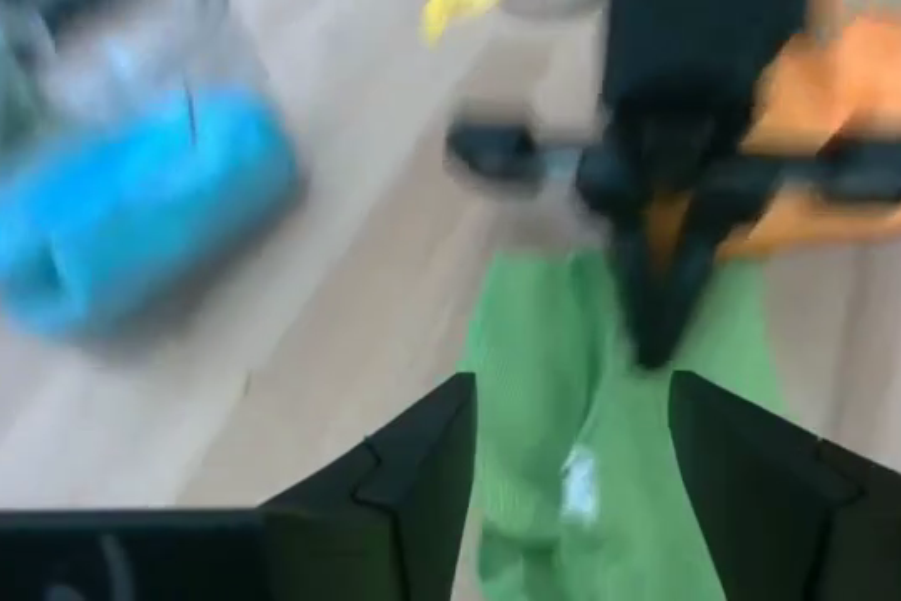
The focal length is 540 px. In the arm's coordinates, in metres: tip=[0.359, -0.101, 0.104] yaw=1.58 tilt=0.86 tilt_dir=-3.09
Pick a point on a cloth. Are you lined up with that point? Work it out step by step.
Cloth: at (591, 531)
Where the gripper would land if lowered vertically: (566, 495)
Gap right in the image ~ 0.009 m
Gap up in the image ~ -0.013 m
Image right, in the arm's axes = (cos(yaw), sin(yaw)) = (cos(1.58), sin(1.58)) = (-0.009, 1.000)
Image up, in the arm's axes = (-sin(yaw), cos(yaw)) = (-1.000, -0.009)
Move = gap right * image right + gap up * image up = 0.009 * (-0.009, 1.000) + (-0.013) * (-1.000, -0.009) = (0.013, 0.009) m
New position = tip + move = (0.359, -0.101) + (0.013, 0.009) = (0.372, -0.092) m
Distance to move = sqrt(0.013**2 + 0.009**2) = 0.016 m
Lined up (within 0.02 m)? 0.016 < 0.02, so yes
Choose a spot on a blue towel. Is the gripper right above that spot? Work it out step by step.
Blue towel: at (145, 194)
Where the gripper would land if lowered vertically: (566, 495)
Gap right in the image ~ -0.178 m
Gap up in the image ~ 0.116 m
Image right, in the arm's axes = (cos(yaw), sin(yaw)) = (cos(1.58), sin(1.58)) = (-0.009, 1.000)
Image up, in the arm's axes = (-sin(yaw), cos(yaw)) = (-1.000, -0.009)
Move = gap right * image right + gap up * image up = -0.178 * (-0.009, 1.000) + 0.116 * (-1.000, -0.009) = (-0.114, -0.179) m
New position = tip + move = (0.359, -0.101) + (-0.114, -0.179) = (0.245, -0.280) m
Distance to move = sqrt((-0.114)**2 + (-0.179)**2) = 0.212 m
Lined up (within 0.02 m)? 0.212 >= 0.02, so no
